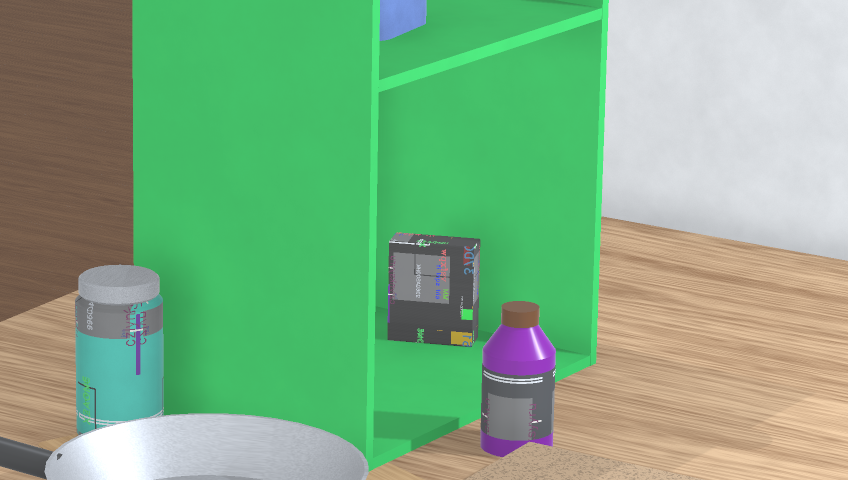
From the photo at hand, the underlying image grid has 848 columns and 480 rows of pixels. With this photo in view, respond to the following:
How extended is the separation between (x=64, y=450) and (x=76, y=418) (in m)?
0.15

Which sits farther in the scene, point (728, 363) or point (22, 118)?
point (22, 118)

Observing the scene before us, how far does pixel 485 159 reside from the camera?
9.674ft

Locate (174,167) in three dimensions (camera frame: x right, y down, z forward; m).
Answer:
(-0.197, -0.057, 2.715)

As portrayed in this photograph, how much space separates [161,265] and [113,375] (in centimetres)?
10.7

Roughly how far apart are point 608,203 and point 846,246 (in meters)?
0.25

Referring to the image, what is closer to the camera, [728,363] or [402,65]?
[402,65]

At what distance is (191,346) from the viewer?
274.8 cm

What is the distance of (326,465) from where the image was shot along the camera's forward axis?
261.5 centimetres

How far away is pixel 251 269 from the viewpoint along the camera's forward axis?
269.4cm

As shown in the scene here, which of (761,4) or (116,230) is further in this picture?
(116,230)

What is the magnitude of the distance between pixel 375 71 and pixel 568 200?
371 millimetres

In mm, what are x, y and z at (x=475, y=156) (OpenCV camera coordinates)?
(44, -72, 2954)

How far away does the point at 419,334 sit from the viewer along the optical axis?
2.95 m

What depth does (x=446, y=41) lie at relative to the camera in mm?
2719

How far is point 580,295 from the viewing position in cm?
292.4

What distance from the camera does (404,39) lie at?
2.72 metres
